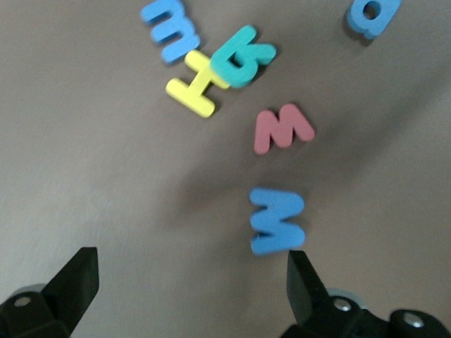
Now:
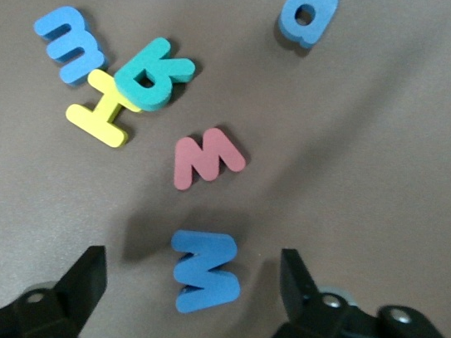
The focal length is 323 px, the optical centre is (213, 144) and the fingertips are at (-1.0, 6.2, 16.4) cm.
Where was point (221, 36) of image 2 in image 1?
[297, 26]
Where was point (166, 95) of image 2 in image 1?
[252, 75]
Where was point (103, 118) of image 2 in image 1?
[197, 92]
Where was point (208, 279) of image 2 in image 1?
[278, 228]
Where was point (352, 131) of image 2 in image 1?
[405, 112]
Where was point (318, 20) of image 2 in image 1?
[383, 15]
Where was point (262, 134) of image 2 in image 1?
[328, 112]
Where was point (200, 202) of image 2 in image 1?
[274, 164]
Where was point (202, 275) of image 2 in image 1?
[273, 225]
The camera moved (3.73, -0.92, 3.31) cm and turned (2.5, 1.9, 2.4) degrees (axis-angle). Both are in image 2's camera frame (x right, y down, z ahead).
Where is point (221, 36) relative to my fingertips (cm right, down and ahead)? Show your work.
Match in image 1: (297, 26)
Lens distortion: small
With the camera's turn undone = (297, 26) rotated by (-2.5, -1.9, -2.4) degrees = (280, 39)
Shift in x = 280 - 221 = 59 px
Pixels from centre = 280 - 213 = 67 px
Depth = (focal length × move right - pixels from centre × move ahead) / shift = (323 × 3.73 - 67 × 3.31) / 59 = (1204.79 - 221.77) / 59 = 983.02 / 59 = 16.7 cm
Right of the camera = (x - centre x) × depth / focal length = (221 - 213) × 16.7 / 323 = 0.4 cm
Down from the camera = (y - centre y) × depth / focal length = (36 - 144) × 16.7 / 323 = -5.6 cm
From the fingertips = (right, down, depth) - fingertips = (0.4, -5.6, 16.7) - (-1.0, 6.2, 16.4) = (1.4, -11.8, 0.3) cm
Between the fingers? no
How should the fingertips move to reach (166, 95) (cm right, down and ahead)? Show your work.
Match in image 1: (252, 75)
Lens distortion: small
With the camera's turn undone = (252, 75) rotated by (-2.5, -1.9, -2.4) degrees = (238, 88)
Shift in x = 238 - 166 = 72 px
Pixels from centre = 238 - 213 = 25 px
Depth = (focal length × move right - pixels from centre × move ahead) / shift = (323 × 3.73 - 25 × 3.31) / 72 = (1204.79 - 82.75) / 72 = 1122.04 / 72 = 15.6 cm
Right of the camera = (x - centre x) × depth / focal length = (166 - 213) × 15.6 / 323 = -2.3 cm
Down from the camera = (y - centre y) × depth / focal length = (95 - 144) × 15.6 / 323 = -2.4 cm
From the fingertips = (right, down, depth) - fingertips = (-2.3, -2.4, 15.6) - (-1.0, 6.2, 16.4) = (-1.3, -8.6, -0.8) cm
Between the fingers? no
